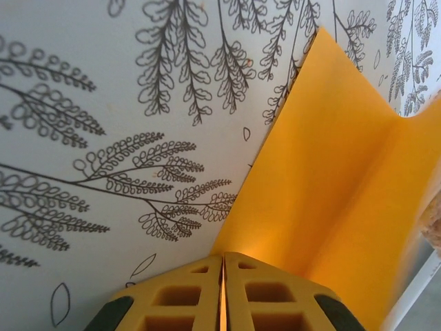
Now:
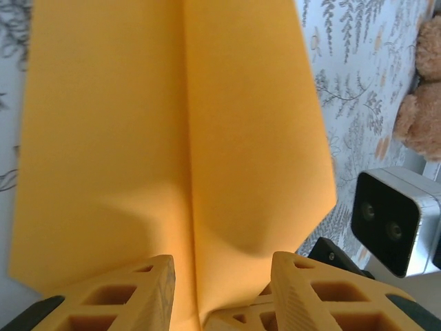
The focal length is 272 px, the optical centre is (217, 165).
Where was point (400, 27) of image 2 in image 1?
out of view
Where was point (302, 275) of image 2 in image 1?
on the gripper
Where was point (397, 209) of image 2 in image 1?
out of view
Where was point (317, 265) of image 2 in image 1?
on the gripper
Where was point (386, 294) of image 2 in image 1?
on the gripper
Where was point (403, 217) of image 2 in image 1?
out of view
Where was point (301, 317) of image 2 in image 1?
on the gripper
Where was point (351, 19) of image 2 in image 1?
out of view
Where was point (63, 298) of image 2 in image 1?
on the gripper
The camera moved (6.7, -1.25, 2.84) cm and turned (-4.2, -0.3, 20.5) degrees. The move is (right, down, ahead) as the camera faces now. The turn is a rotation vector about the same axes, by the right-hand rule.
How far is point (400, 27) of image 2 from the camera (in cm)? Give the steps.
Same point in image 1: out of view, so can't triangulate
Estimated depth ≈ 28.1 cm
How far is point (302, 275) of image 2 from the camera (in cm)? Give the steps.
Same point in image 1: it moves with the camera, so can't triangulate
Estimated depth ≈ 7.3 cm
